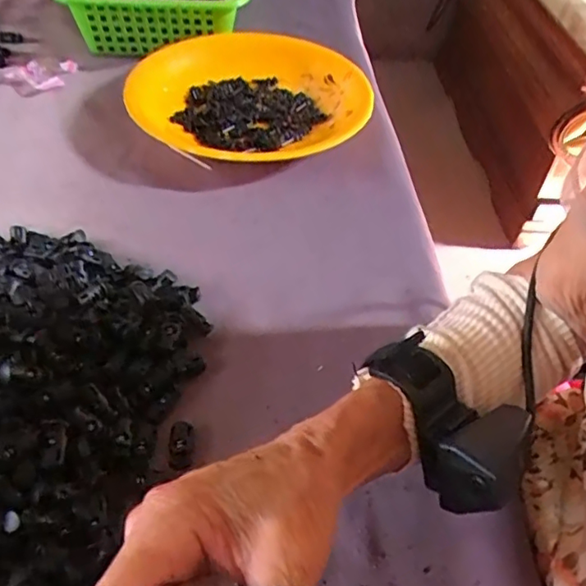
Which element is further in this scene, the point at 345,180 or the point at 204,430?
the point at 345,180

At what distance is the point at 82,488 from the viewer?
29.9 centimetres

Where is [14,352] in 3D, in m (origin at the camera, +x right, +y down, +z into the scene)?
(-0.161, 0.034, 0.323)

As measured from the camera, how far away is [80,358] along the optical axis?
34.5cm

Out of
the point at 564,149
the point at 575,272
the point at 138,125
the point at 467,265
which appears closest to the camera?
the point at 575,272

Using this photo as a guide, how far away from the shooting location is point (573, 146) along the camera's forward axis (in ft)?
3.367

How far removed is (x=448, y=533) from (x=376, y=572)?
47mm

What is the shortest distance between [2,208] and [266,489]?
1.254ft

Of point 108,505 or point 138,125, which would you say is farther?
point 138,125

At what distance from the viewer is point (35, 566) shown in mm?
269

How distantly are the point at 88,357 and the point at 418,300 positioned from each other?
0.812 ft

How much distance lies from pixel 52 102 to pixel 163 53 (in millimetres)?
135

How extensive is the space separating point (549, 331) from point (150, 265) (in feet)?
0.945

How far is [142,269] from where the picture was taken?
432 millimetres

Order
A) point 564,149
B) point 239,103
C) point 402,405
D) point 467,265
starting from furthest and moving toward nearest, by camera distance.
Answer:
point 467,265
point 564,149
point 239,103
point 402,405

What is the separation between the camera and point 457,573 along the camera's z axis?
303 mm

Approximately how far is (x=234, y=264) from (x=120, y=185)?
0.142m

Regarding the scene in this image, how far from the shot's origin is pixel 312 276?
0.468 meters

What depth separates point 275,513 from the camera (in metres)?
0.190

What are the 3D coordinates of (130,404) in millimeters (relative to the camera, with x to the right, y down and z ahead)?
(-101, 69, 347)

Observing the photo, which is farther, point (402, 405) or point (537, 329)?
point (537, 329)

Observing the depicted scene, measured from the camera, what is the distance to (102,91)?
0.614 meters

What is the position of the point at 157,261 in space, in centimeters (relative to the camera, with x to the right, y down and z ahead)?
(-10.7, -2.5, 44.3)
